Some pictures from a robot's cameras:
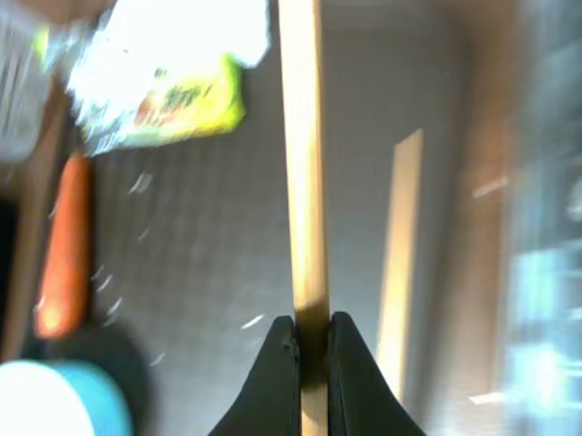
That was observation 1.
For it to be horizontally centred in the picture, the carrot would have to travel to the right.
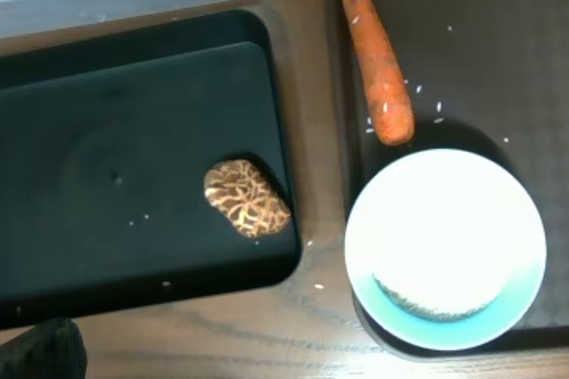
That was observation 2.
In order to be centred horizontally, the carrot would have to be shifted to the left.
